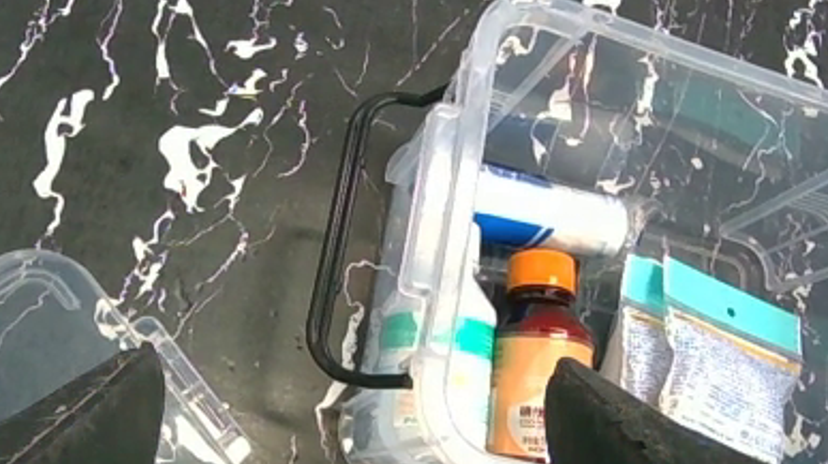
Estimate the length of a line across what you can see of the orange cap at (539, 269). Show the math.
Real size ≈ 2.9 cm
Edge pixels: (508, 267), (576, 272)
Size in pixels = √((576 - 508)² + (272 - 267)²) = 68 px
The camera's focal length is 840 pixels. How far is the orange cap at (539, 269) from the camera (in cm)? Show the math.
Depth = focal length · real size / size in pixels = 840 · 2.9 / 68 = 35.8 cm
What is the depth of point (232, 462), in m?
0.333
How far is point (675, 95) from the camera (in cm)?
31.3
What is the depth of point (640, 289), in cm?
36.3
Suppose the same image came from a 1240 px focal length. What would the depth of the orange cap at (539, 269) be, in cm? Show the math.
Depth = focal length · real size / size in pixels = 1240 · 2.9 / 68 = 52.9 cm
